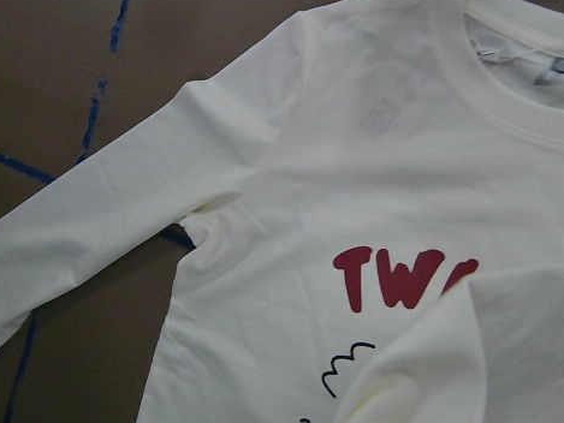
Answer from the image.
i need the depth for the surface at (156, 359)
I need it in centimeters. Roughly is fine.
50 centimeters from the camera.
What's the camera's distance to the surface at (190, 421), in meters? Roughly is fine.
Its depth is about 0.48 meters.
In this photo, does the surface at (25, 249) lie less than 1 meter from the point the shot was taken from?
yes
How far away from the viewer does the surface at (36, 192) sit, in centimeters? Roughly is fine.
Close to 58 centimeters.
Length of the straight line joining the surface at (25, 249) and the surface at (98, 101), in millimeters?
Estimated: 171 millimeters.
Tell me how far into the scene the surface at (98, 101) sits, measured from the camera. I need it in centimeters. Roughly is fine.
Looks like 54 centimeters.
